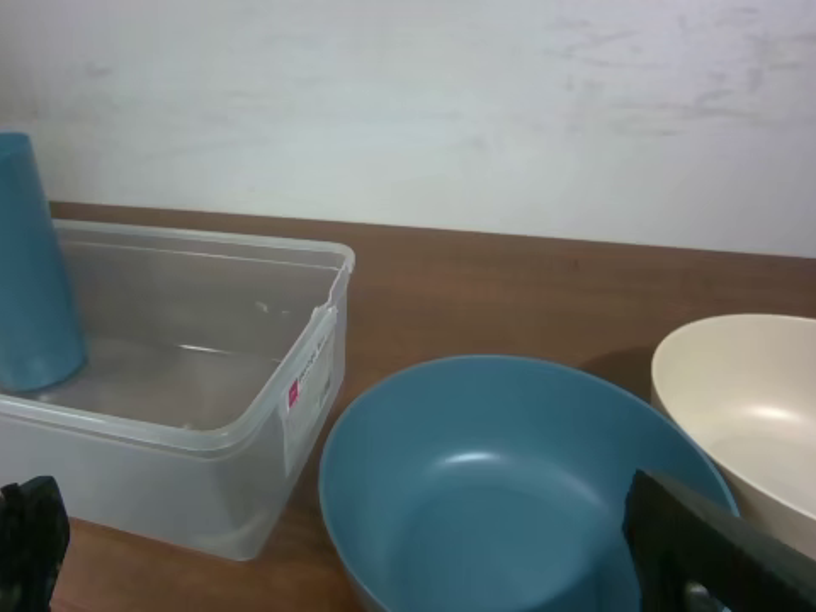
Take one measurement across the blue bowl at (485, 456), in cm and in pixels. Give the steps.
Physical size ~ 16.5 cm
Opposite edges: (320, 483), (725, 483)
Apparent size = 725 - 320 = 405 px
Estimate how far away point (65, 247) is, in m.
0.426
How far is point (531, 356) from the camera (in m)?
0.416
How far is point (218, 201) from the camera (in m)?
0.699
